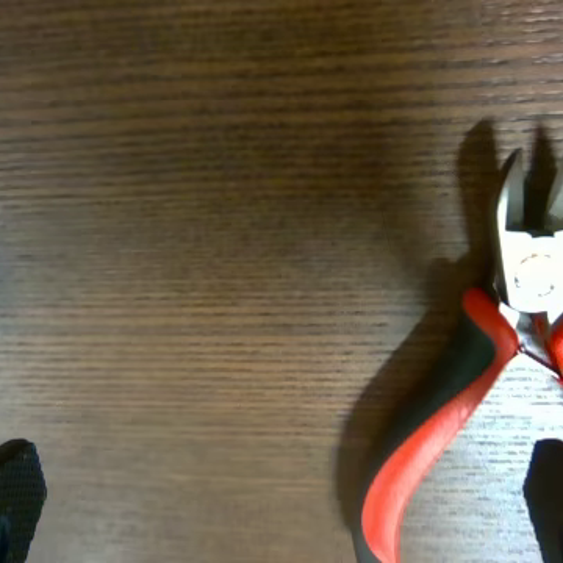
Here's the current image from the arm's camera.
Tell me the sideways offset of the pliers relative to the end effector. Relative to the jaws, the side-to-side position of the pliers is 1.9 inches to the right.
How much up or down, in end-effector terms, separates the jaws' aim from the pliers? In the tool frame, the up-or-down offset from the tool line to the pliers is 1.1 inches up.
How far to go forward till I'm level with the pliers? Moving straight along its axis, the tool tip reaches the level of the pliers after 0.5 inches.
